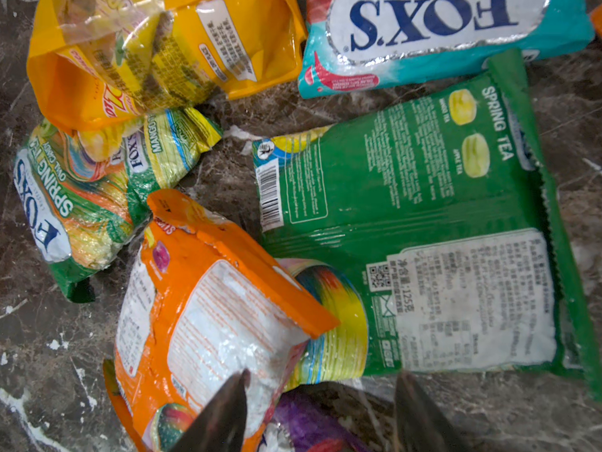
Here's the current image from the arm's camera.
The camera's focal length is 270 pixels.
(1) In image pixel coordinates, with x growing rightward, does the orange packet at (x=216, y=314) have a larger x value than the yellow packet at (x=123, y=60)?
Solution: yes
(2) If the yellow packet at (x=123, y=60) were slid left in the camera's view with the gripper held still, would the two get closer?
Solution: no
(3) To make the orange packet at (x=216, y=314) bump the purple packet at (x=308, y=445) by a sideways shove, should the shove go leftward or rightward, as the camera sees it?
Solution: rightward
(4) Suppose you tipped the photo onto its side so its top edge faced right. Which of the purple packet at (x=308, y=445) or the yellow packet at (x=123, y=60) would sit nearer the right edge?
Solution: the yellow packet
